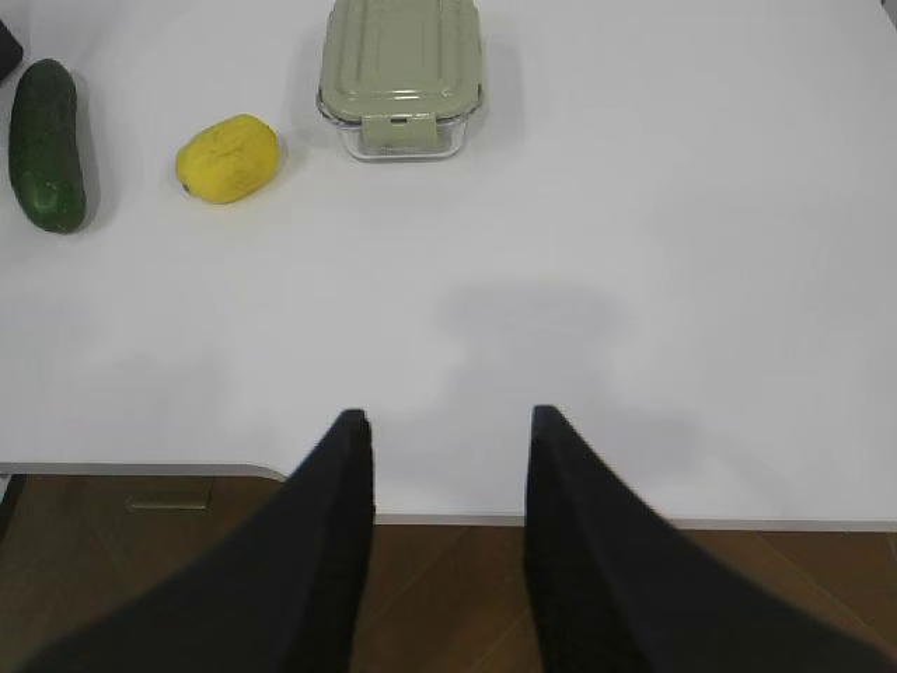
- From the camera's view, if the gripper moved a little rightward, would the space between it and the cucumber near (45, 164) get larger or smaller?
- Larger.
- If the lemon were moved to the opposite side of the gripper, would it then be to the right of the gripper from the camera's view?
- Yes.
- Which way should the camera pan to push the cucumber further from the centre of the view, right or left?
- Right.
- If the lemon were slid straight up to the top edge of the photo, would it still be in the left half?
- Yes.
